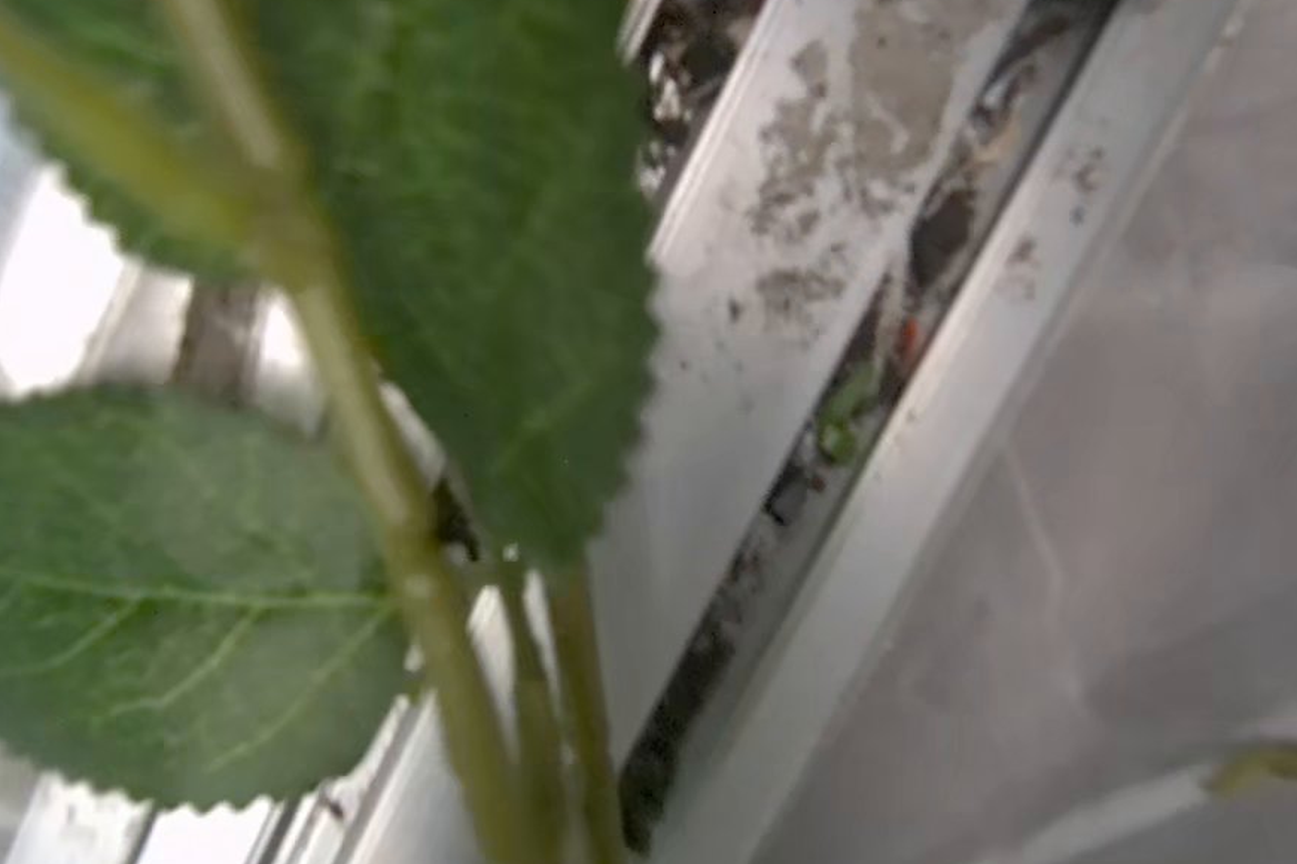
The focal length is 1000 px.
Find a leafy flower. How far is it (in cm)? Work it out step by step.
Position in the image: (106, 601)
Edges: (6, 746), (188, 394)
Apparent size = sqrt((188 - 6)**2 + (746 - 394)**2) = 396 px
Physical size ~ 3.0 cm
Distance from the camera = focal length * physical size / apparent size = 1000 * 3.0 / 396 = 7.6 cm
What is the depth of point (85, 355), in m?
0.083
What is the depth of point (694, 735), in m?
0.105
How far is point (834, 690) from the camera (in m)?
0.106
